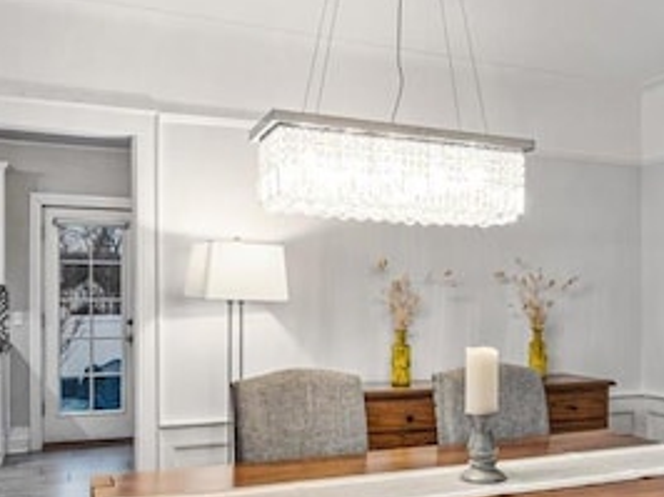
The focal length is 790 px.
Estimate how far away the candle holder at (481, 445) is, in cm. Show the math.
Edge pixels: (473, 414), (485, 485)
Real size ≈ 19.7 cm
Apparent size = √((485 - 473)² + (485 - 414)²) = 72 px
Depth = focal length · real size / apparent size = 790 · 19.7 / 72 = 216.2 cm
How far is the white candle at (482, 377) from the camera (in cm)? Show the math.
Edge pixels: (482, 346), (482, 416)
Real size ≈ 18.4 cm
Apparent size = 416 - 346 = 70 px
Depth = focal length · real size / apparent size = 790 · 18.4 / 70 = 207.7 cm
